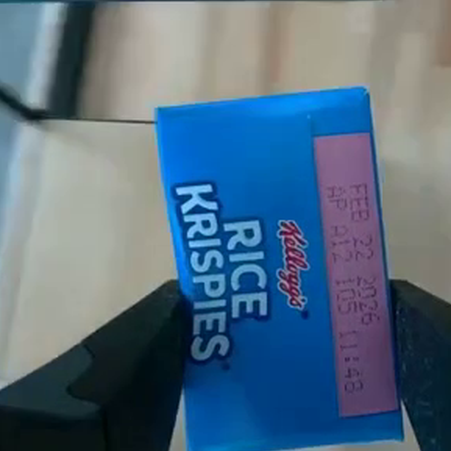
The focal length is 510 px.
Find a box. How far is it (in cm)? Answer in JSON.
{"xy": [267, 156], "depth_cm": 9.7}
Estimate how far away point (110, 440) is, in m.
0.061
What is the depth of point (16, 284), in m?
0.297
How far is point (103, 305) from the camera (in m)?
0.284
